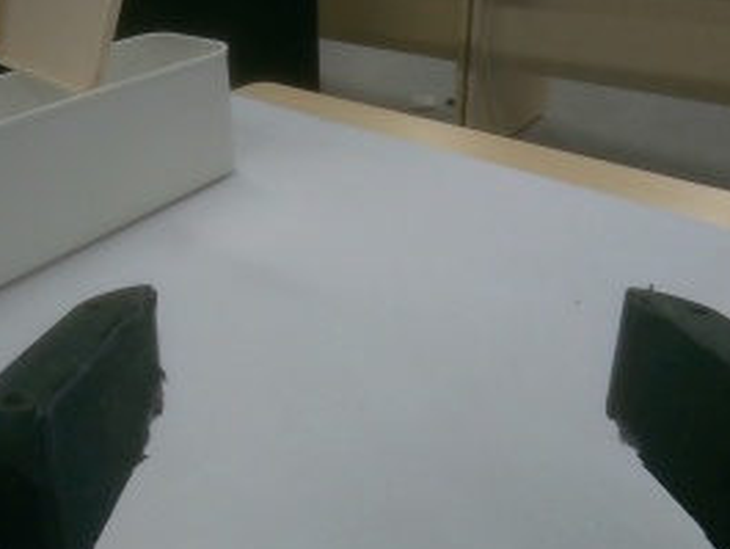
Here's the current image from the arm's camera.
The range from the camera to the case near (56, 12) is 36 cm.
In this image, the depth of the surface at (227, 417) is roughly 26 cm.
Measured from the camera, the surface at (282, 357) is 29 cm away.
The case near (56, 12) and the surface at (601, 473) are 39 cm apart.
